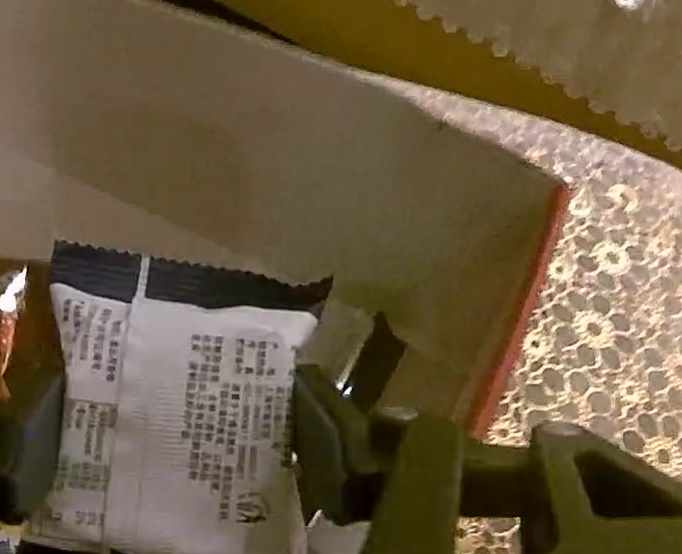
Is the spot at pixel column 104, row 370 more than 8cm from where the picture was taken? yes
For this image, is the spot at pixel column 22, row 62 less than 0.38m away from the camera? yes
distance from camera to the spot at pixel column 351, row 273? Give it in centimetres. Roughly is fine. 29cm
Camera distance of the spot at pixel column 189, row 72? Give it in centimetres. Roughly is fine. 26cm
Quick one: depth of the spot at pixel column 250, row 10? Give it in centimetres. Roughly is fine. 99cm
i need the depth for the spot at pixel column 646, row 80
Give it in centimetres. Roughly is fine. 78cm
